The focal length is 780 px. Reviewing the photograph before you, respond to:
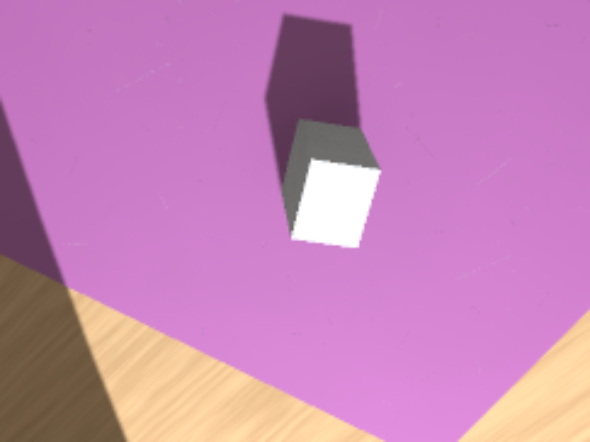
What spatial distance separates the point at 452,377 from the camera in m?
0.474

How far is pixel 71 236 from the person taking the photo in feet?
1.310

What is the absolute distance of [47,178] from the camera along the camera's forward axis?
1.249ft

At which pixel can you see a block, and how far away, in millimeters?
[328,183], 350 millimeters

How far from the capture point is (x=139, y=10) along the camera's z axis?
0.343 m

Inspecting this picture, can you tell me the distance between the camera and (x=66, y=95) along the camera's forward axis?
36.0cm

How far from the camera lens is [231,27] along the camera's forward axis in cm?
35.3
